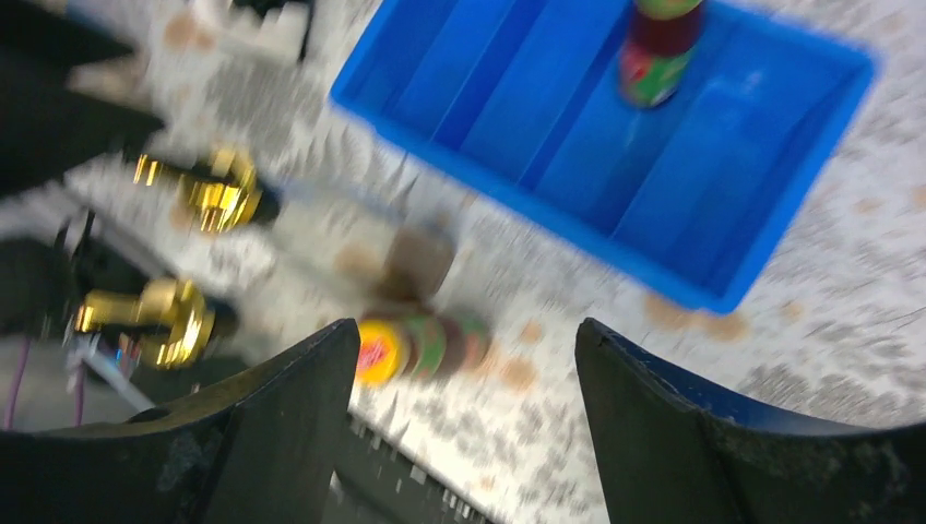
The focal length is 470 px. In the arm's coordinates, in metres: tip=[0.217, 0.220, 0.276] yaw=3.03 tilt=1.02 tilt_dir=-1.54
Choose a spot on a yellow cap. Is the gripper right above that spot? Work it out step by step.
Yellow cap: at (380, 338)
Going straight down, the gripper lands at: (544, 328)
Error right in the image ≈ -0.066 m
Error up in the image ≈ -0.005 m
Image right, in the arm's axes = (cos(yaw), sin(yaw)) = (cos(3.03), sin(3.03)) = (-0.994, 0.111)
Image up, in the arm's axes = (-sin(yaw), cos(yaw)) = (-0.111, -0.994)
Move = error right × image right + error up × image up = -0.066 × (-0.994, 0.111) + (-0.005) × (-0.111, -0.994) = (0.066, -0.002) m
Target = tip + move = (0.217, 0.220) + (0.066, -0.002) = (0.283, 0.218) m
Length of the move = √(0.066² + (-0.002)²) = 0.066 m
Lined up (within 0.02 m)? 0.066 ≥ 0.02, so no
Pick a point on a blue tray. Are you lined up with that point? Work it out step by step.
Blue tray: at (666, 186)
Going straight down, the gripper lands at: (544, 328)
Error right in the image ≈ 0.107 m
Error up in the image ≈ 0.118 m
Image right, in the arm's axes = (cos(yaw), sin(yaw)) = (cos(3.03), sin(3.03)) = (-0.994, 0.111)
Image up, in the arm's axes = (-sin(yaw), cos(yaw)) = (-0.111, -0.994)
Move = error right × image right + error up × image up = 0.107 × (-0.994, 0.111) + 0.118 × (-0.111, -0.994) = (-0.119, -0.105) m
Target = tip + move = (0.217, 0.220) + (-0.119, -0.105) = (0.098, 0.115) m
Length of the move = √((-0.119)² + (-0.105)²) = 0.159 m
Lined up (within 0.02 m)? 0.159 ≥ 0.02, so no
